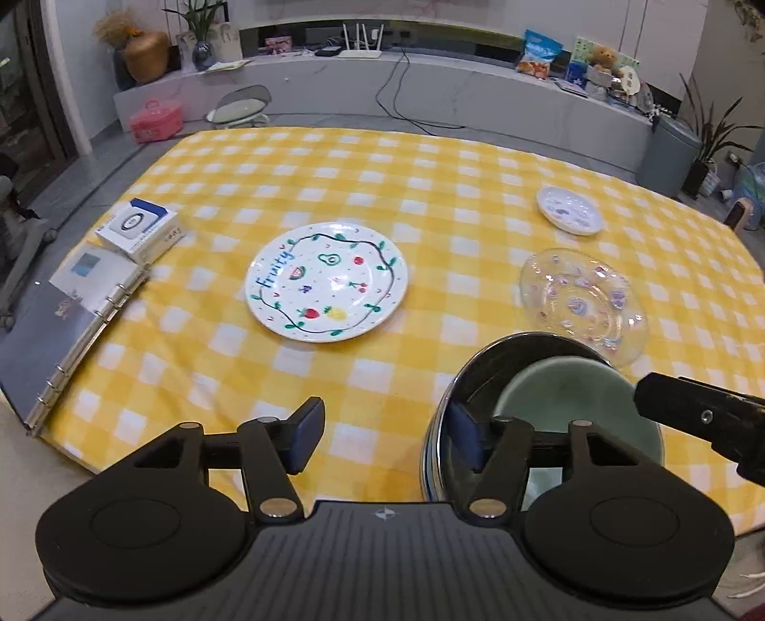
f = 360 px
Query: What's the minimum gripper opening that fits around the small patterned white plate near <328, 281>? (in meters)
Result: 0.136 m
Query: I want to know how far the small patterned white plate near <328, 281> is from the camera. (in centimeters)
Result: 29.7 cm
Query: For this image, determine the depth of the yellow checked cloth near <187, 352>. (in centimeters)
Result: 25.3 cm
